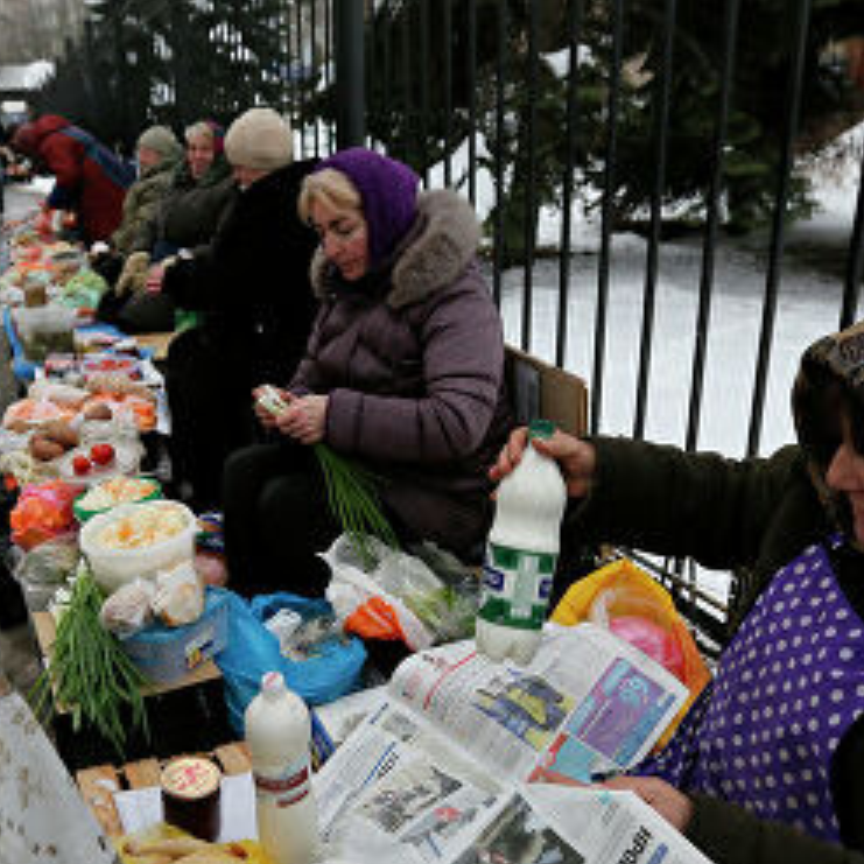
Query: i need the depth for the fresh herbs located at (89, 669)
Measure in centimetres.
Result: Looks like 156.2 centimetres.
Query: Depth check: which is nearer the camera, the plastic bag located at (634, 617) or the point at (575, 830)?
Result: The point at (575, 830) is nearer.
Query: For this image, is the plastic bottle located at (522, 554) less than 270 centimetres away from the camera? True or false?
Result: true
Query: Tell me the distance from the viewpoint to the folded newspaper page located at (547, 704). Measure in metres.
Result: Approximately 1.162 metres.
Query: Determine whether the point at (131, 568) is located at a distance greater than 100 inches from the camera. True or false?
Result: false
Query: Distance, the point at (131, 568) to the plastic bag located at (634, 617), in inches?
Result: Close to 28.4 inches.
